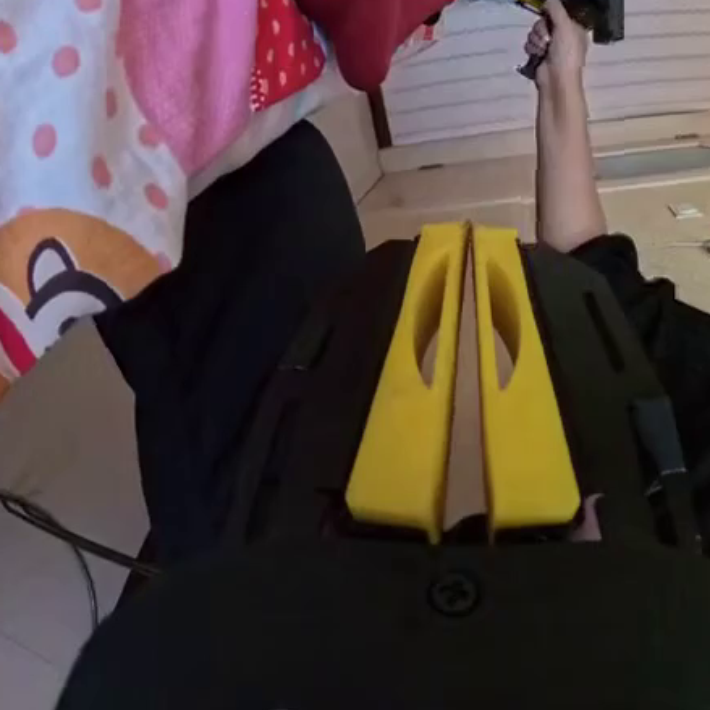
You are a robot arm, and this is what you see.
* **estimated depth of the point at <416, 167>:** 8 ft
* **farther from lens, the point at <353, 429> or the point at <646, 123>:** the point at <646, 123>
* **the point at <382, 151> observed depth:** 8 ft
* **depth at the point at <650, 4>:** 5 ft
